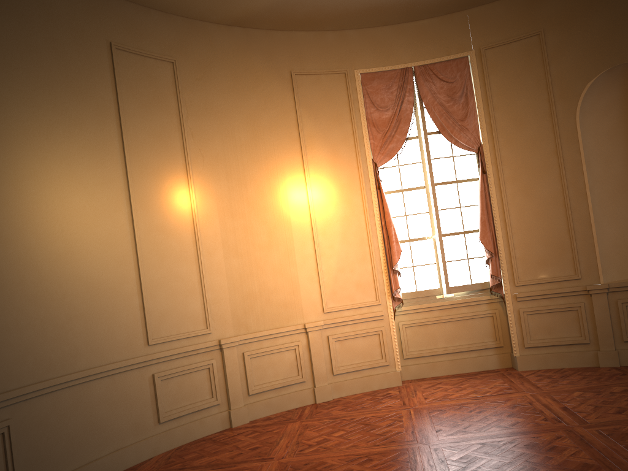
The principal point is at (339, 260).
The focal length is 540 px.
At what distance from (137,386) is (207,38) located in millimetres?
3662

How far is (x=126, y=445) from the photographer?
4605 millimetres

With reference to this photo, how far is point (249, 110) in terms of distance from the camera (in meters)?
6.03

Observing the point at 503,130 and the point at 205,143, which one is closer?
the point at 205,143

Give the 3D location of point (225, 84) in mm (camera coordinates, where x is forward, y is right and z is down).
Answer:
(5905, -1228, -1914)

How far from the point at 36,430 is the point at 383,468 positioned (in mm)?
2464

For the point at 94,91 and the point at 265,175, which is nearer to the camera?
the point at 94,91

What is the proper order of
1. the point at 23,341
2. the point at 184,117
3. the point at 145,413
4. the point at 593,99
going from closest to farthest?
1. the point at 23,341
2. the point at 145,413
3. the point at 184,117
4. the point at 593,99

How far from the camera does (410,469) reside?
365 cm

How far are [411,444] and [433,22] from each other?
192 inches

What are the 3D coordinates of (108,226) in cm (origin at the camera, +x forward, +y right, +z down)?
(475, -202, -30)

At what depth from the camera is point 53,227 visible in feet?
14.0

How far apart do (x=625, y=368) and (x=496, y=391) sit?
4.73 feet

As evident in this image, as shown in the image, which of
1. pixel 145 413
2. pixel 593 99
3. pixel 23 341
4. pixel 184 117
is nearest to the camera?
pixel 23 341

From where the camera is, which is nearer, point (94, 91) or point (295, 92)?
point (94, 91)

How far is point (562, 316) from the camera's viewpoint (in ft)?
20.0

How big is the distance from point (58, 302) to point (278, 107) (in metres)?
3.22

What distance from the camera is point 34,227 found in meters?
4.09

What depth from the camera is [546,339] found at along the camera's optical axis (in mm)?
6144

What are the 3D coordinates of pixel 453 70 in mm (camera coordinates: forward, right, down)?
(6450, 1357, -2251)

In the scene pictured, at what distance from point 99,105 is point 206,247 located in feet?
5.37

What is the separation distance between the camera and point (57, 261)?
4.25 meters

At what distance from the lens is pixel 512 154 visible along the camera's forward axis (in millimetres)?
6254
